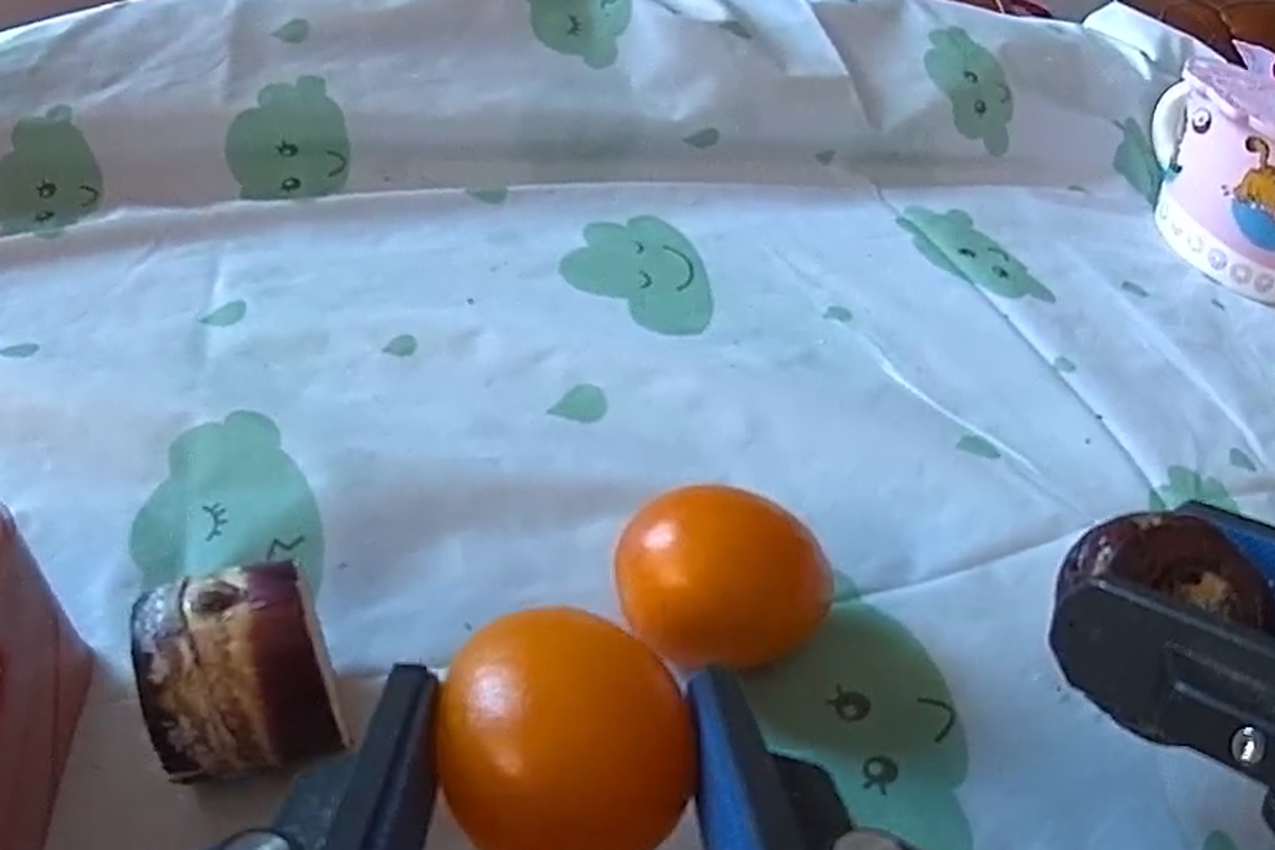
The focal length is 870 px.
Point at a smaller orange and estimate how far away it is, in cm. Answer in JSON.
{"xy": [725, 578], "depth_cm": 14.4}
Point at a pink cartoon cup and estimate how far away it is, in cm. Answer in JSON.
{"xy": [1264, 173], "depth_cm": 25.8}
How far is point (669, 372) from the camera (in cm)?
22.0
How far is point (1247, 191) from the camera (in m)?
0.27
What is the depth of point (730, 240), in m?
0.27
